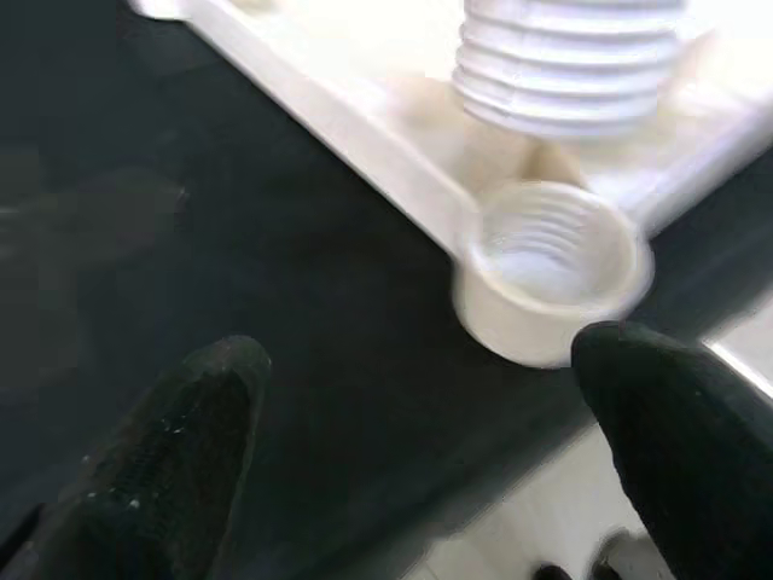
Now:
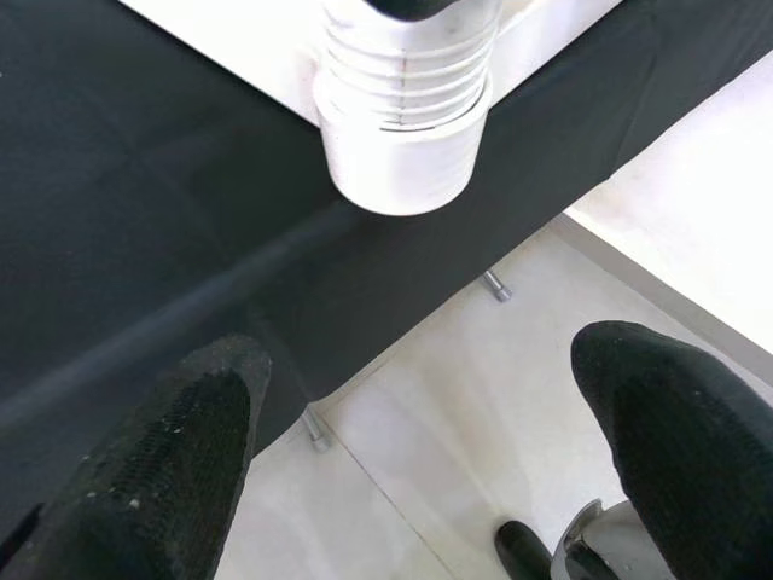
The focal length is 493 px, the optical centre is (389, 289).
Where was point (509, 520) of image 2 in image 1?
out of view
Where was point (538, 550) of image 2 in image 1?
out of view
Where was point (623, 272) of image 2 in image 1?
hidden
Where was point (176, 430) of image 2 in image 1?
on the gripper
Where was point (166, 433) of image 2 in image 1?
on the gripper
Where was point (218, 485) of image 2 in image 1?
on the gripper
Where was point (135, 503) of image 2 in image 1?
on the gripper
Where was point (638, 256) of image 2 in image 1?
hidden
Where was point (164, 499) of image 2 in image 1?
on the gripper
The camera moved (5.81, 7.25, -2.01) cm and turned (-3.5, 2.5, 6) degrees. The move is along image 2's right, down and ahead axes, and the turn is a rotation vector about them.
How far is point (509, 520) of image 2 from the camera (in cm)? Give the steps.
Match in image 1: out of view, so can't triangulate
Depth by eye ~ 80.1 cm
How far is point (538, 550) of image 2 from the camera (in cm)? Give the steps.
Match in image 1: out of view, so can't triangulate
Depth by eye ~ 76.1 cm
